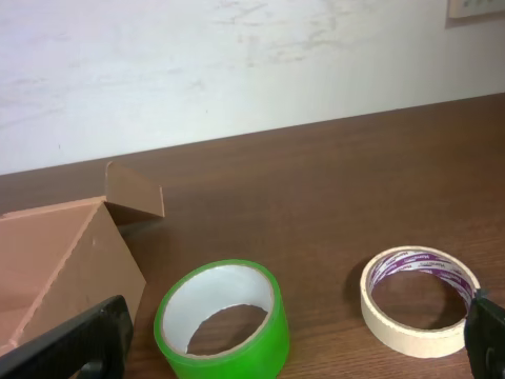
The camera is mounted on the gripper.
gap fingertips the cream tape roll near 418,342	17.3 cm
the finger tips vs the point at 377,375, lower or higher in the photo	higher
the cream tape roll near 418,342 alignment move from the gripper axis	right 8.1 cm; down 12.0 cm
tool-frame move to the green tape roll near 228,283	left 5.8 cm; down 11.6 cm; forward 15.0 cm
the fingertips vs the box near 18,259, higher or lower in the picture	lower
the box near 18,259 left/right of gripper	left
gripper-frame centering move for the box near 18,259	left 24.6 cm; down 10.8 cm
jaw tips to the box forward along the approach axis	17.0 cm
